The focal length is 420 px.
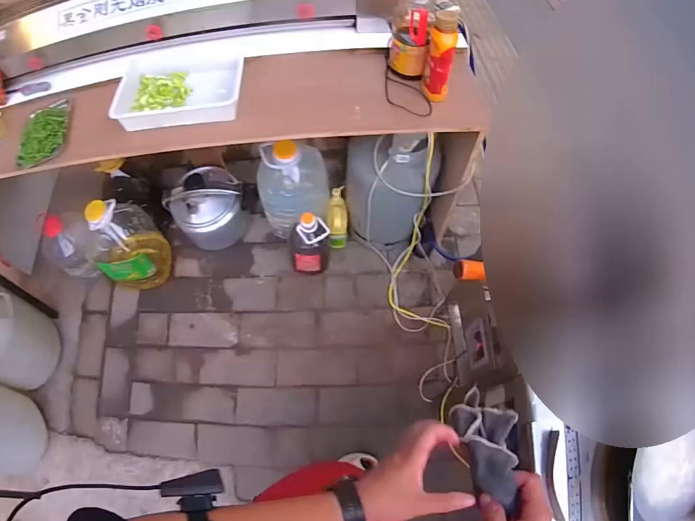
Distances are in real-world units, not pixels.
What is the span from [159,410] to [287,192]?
3.081ft

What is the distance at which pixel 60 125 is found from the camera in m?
0.918

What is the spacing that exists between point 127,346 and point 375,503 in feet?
4.621

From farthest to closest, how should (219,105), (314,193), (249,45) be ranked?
1. (314,193)
2. (249,45)
3. (219,105)

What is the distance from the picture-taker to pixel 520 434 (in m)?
0.765

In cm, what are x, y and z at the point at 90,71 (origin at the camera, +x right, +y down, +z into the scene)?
(-75.0, -55.4, 98.6)

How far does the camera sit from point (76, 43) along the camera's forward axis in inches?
37.37

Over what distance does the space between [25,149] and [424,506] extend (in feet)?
4.052

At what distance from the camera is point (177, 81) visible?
1005 millimetres

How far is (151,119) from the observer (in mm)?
948

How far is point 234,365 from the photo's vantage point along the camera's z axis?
1461 mm

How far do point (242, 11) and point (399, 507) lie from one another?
1.143 metres

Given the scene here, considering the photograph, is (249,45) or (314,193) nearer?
(249,45)

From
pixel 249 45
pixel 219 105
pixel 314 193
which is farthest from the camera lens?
pixel 314 193

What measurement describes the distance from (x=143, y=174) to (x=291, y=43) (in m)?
0.826

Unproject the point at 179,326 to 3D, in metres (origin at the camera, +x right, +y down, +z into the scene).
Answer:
(-0.632, 0.261, 1.511)

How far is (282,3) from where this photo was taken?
987mm

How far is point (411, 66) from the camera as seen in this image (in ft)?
3.186

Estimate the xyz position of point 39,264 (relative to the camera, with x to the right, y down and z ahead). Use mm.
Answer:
(-1323, 42, 1476)

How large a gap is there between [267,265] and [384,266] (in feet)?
1.518

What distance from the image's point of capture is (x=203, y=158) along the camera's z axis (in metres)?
1.543

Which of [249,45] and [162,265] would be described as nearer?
[249,45]
